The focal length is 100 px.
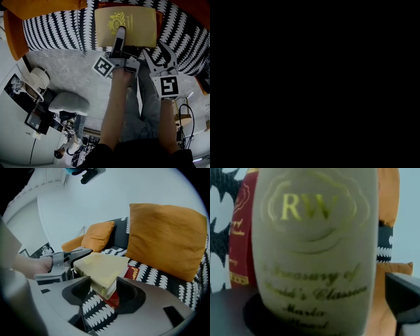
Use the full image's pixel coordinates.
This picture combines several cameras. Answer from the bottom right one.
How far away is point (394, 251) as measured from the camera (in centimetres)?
42.0

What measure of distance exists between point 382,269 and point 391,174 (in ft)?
1.265

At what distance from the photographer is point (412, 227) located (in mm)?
358

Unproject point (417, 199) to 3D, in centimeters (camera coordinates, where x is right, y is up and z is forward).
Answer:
(61.0, 29.2, 31.1)

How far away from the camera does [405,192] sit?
34.2cm

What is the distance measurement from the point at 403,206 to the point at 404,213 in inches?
2.04

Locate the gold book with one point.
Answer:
(313, 223)

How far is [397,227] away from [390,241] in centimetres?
11.5

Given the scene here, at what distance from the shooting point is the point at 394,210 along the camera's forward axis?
0.928 feet

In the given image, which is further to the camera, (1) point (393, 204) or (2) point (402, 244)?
(2) point (402, 244)

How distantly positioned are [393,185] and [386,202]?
3.23 inches

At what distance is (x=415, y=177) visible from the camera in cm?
28.0

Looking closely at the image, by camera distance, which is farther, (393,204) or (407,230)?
(407,230)

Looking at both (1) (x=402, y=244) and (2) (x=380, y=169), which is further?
(1) (x=402, y=244)

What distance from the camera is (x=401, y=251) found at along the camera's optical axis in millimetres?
401

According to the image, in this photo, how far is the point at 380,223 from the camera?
0.386m

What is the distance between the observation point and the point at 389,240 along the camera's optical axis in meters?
0.390

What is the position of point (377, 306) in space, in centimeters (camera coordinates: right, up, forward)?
(20.3, -21.2, 29.9)
